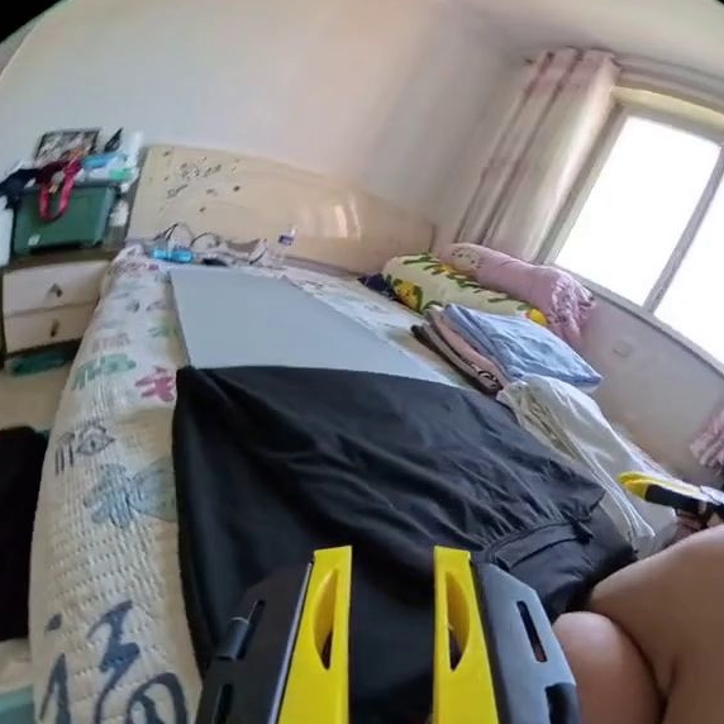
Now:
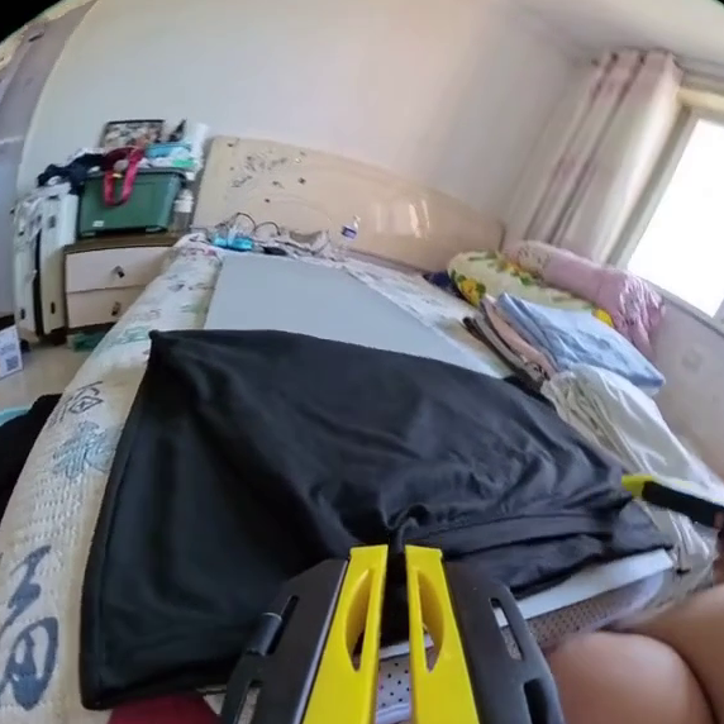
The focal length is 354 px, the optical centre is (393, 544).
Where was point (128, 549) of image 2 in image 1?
[237, 596]
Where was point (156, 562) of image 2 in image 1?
hidden
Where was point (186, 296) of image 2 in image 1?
[148, 318]
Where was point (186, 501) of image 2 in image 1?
[270, 543]
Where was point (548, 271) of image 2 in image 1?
[482, 272]
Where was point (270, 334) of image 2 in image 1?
[270, 366]
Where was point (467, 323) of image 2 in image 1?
[415, 332]
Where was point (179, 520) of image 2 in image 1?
[272, 562]
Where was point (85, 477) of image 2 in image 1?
[139, 525]
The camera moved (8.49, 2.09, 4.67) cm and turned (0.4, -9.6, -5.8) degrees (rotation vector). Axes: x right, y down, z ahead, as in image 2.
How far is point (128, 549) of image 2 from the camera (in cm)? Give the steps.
Match in image 1: (237, 596)
Lens distortion: too large to triangulate
Depth by eye ≈ 16.3 cm
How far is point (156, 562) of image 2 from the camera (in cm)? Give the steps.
Match in image 1: hidden, so can't triangulate
Depth by eye ≈ 16.4 cm
